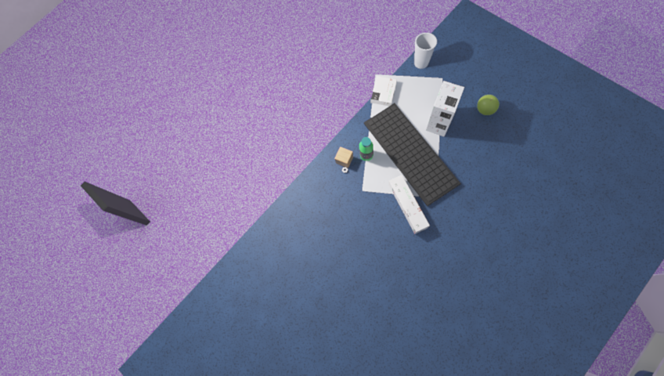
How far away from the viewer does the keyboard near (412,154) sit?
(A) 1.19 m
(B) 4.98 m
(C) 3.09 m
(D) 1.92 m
(A) 1.19 m
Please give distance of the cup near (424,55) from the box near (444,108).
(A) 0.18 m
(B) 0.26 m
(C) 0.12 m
(B) 0.26 m
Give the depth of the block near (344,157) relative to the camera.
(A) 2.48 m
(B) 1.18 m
(B) 1.18 m
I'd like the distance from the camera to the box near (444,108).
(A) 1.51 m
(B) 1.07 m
(B) 1.07 m
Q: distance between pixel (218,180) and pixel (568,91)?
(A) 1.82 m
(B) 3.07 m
(A) 1.82 m
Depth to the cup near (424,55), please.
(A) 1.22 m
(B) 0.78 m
(A) 1.22 m
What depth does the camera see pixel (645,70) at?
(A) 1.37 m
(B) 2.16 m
(B) 2.16 m
